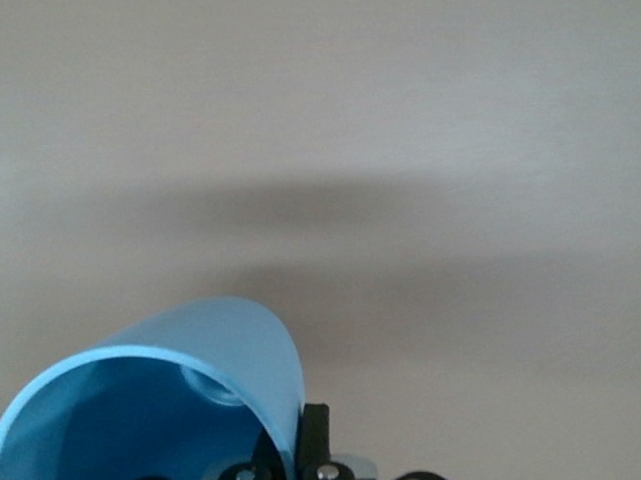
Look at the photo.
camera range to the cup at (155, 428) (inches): 8
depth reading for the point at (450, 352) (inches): 13
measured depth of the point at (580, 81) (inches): 11
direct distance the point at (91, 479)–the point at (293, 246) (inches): 7
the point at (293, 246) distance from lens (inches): 13
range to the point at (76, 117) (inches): 13
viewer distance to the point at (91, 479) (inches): 7
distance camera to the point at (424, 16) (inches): 12
